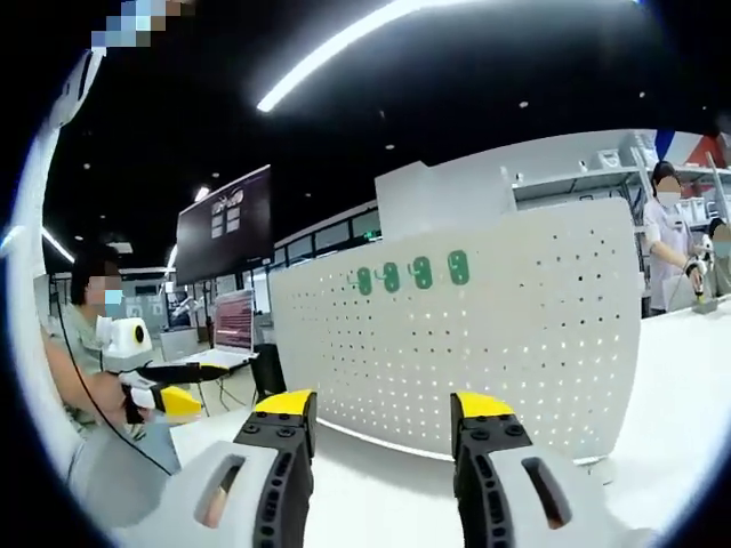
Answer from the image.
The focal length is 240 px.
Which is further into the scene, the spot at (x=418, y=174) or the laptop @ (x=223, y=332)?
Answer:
the spot at (x=418, y=174)
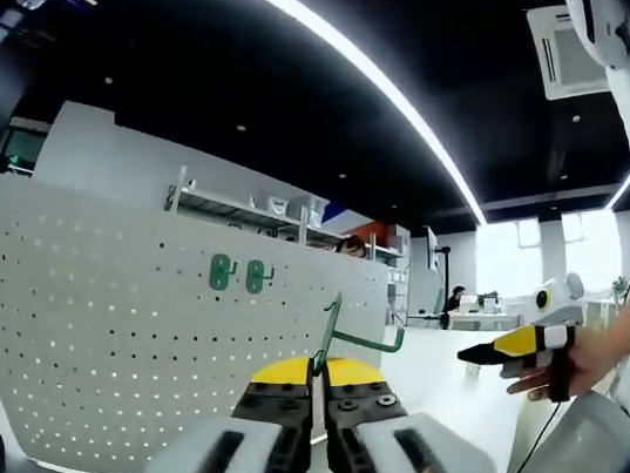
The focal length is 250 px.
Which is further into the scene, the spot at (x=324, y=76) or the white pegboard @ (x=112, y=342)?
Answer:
the spot at (x=324, y=76)
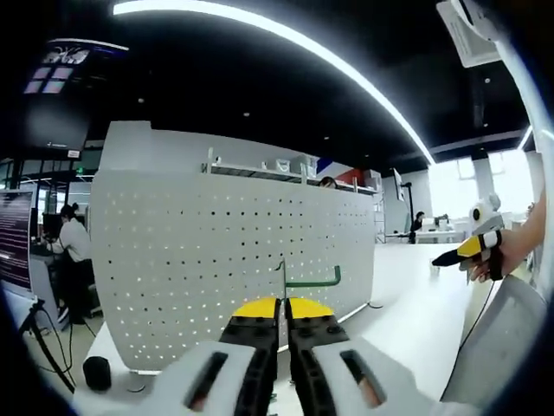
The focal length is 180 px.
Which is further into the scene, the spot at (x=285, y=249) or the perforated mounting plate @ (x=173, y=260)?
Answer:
the spot at (x=285, y=249)
